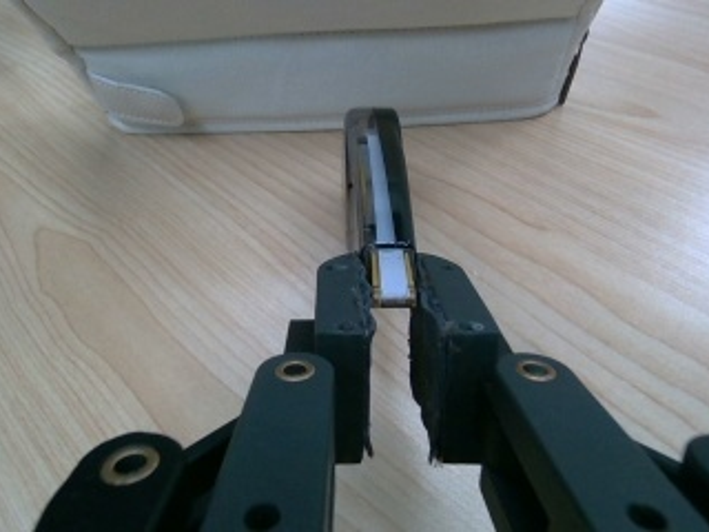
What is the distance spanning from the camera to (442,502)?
0.122 metres

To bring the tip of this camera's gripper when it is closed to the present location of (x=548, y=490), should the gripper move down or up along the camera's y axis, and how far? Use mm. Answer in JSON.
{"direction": "down", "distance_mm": 19}

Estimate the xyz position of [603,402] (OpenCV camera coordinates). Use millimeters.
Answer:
(70, 38, 136)

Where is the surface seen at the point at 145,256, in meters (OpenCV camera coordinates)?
(-0.077, -0.004, 0.176)

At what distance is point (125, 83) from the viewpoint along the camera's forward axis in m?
0.192

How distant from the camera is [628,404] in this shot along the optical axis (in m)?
0.135

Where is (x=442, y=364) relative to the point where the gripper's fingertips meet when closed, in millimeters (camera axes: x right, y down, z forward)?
(7, 9, -36)

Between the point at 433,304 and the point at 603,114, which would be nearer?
the point at 433,304

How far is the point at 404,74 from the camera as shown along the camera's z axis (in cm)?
19.2

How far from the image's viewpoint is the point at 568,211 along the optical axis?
182 millimetres

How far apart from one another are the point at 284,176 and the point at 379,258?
112 mm

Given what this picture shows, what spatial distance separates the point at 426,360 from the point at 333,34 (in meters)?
0.137

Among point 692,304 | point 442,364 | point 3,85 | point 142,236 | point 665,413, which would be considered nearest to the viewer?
point 442,364

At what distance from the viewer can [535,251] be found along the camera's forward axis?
6.72 inches

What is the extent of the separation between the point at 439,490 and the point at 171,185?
0.508 ft

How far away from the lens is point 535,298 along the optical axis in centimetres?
15.8

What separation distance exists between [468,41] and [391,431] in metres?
0.143

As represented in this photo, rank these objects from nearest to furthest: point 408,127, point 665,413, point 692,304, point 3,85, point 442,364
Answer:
1. point 442,364
2. point 665,413
3. point 692,304
4. point 408,127
5. point 3,85

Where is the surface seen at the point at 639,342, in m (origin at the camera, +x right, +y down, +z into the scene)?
(0.087, 0.023, 0.147)

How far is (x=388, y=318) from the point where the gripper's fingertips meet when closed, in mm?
43

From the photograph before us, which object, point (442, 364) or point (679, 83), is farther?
point (679, 83)

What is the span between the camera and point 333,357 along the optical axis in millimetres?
77

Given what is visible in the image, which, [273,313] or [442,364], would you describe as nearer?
[442,364]

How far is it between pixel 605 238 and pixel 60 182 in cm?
22.0

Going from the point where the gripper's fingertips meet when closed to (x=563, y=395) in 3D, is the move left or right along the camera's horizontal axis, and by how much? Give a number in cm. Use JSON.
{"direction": "right", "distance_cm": 2.1}

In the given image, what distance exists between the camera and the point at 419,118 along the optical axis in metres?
0.213

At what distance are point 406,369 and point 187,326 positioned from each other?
72 mm
